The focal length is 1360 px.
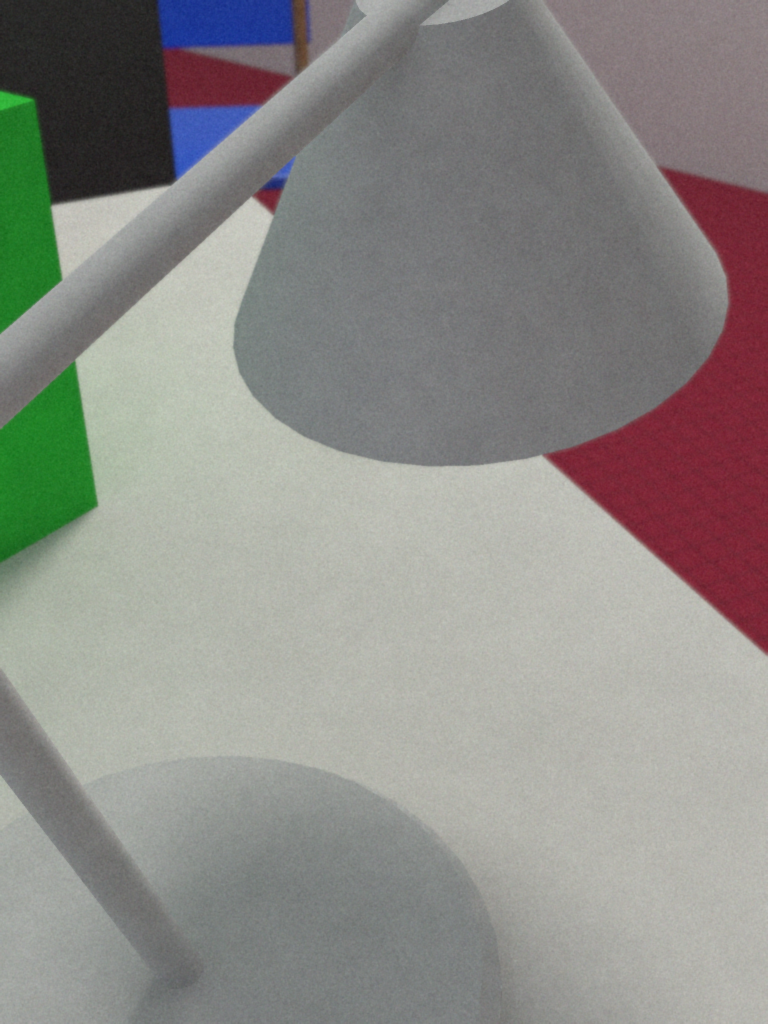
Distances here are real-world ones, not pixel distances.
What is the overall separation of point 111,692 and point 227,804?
0.292 ft

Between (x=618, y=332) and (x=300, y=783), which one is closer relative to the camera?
(x=618, y=332)

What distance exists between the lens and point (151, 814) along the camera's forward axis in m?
0.40

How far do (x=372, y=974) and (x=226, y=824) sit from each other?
0.07 metres

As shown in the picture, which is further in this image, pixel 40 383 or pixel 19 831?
pixel 19 831

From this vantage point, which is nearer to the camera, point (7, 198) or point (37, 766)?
point (37, 766)

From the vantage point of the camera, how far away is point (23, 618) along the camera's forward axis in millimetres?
508

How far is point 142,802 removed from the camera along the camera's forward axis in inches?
15.81

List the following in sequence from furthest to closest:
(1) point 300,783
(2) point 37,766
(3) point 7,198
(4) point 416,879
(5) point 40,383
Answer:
(3) point 7,198 → (1) point 300,783 → (4) point 416,879 → (2) point 37,766 → (5) point 40,383

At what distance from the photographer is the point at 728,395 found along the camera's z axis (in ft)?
8.63

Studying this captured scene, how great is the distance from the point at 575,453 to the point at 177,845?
211.8 cm

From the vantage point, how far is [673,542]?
7.262ft

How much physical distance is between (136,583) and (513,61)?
279 mm

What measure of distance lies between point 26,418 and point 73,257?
0.30 m

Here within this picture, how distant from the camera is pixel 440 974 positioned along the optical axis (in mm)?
348

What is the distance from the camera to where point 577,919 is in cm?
38.5

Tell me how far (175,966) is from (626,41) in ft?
12.01

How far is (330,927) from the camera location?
36.2cm

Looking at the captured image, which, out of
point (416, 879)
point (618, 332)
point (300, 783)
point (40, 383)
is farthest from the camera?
point (300, 783)

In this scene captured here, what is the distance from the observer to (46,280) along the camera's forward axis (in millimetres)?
510

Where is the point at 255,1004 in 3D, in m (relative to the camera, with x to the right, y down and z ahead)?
(-0.032, 0.124, 0.342)

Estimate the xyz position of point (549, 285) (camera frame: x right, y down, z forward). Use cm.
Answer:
(3.9, -5.4, 32.4)

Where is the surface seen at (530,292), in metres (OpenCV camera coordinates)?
(0.035, -0.052, 0.323)
